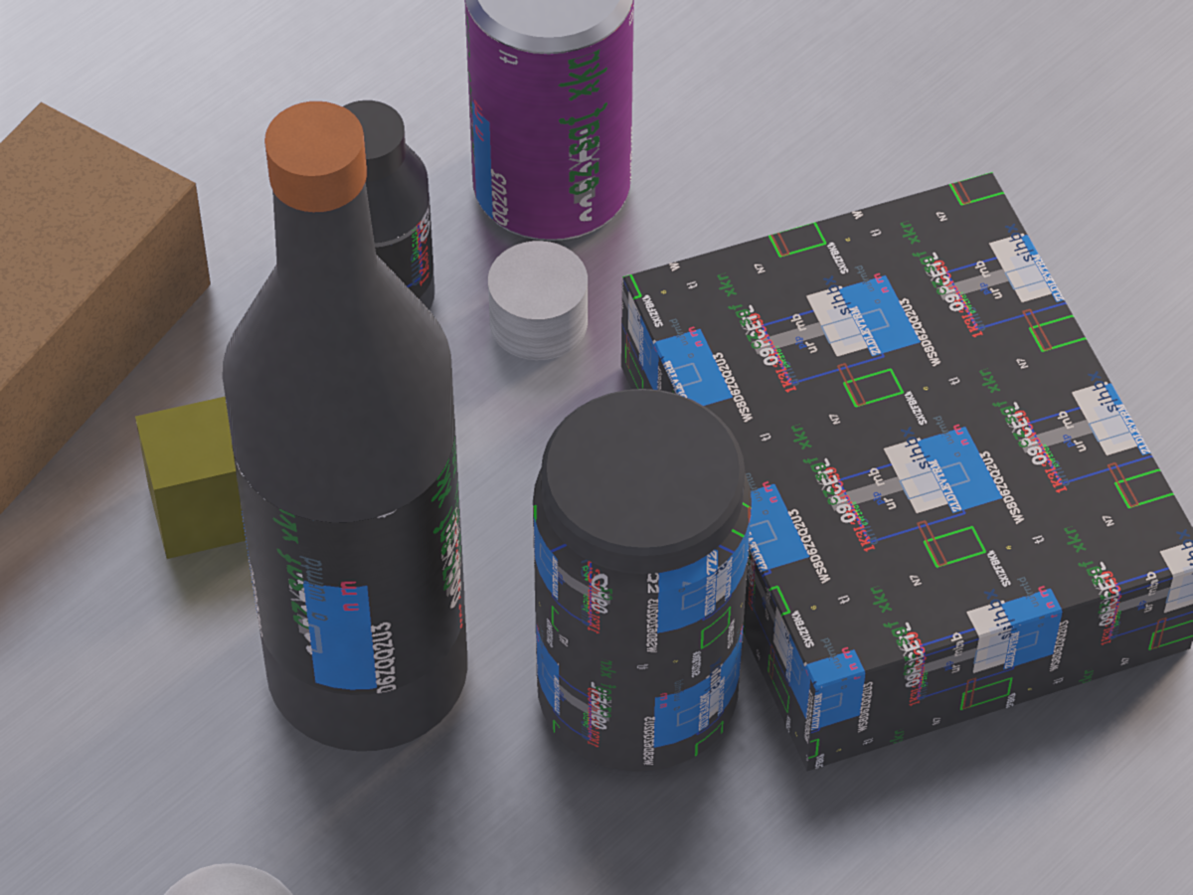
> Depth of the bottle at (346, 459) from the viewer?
1.1 meters.
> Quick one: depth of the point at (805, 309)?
About 1.3 meters from the camera.
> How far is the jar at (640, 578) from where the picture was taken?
Roughly 1.1 meters from the viewpoint.
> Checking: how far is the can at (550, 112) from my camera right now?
1.3 meters or so.
